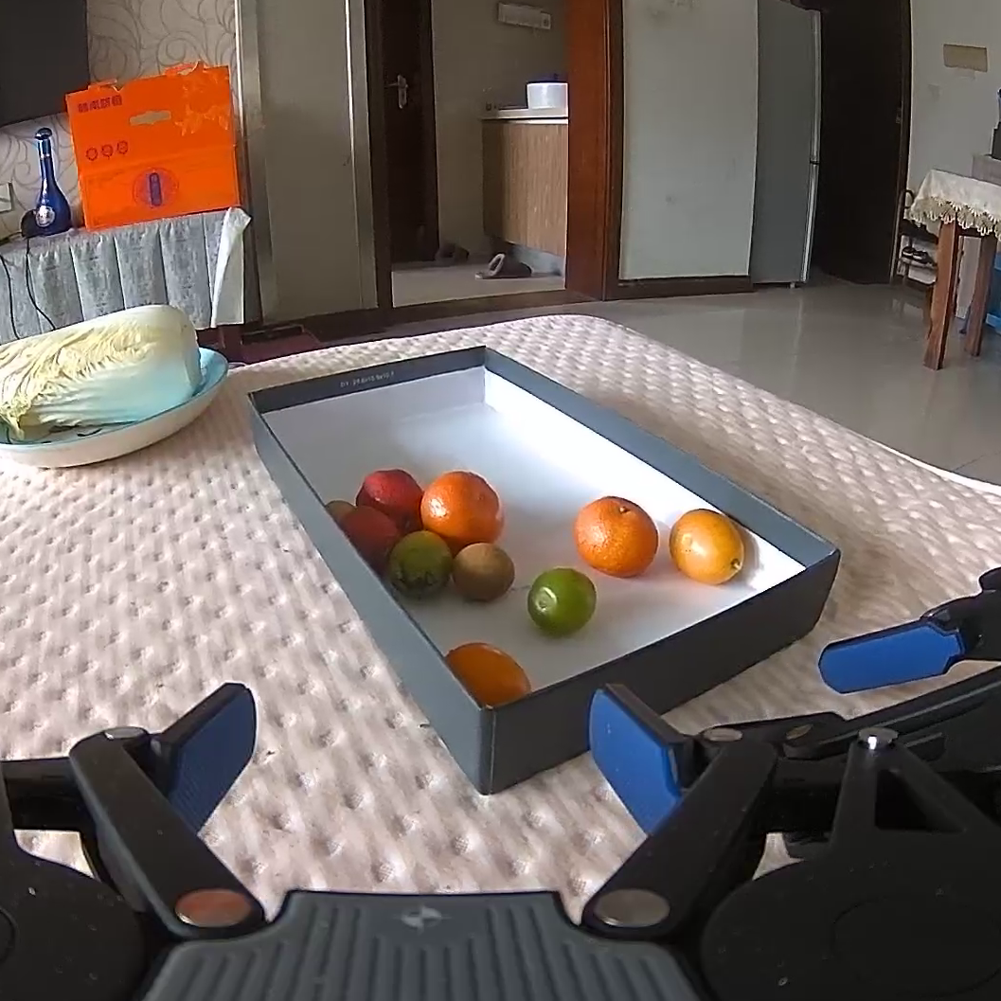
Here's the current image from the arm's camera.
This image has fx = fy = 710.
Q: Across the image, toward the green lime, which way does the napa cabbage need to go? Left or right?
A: right
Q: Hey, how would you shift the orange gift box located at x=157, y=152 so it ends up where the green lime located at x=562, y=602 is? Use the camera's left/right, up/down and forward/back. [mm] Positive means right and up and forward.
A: (708, -959, -1195)
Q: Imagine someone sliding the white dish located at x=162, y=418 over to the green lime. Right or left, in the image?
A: right
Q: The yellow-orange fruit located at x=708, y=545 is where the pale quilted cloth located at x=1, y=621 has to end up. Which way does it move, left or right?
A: right
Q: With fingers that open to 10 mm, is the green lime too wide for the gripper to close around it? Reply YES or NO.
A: YES
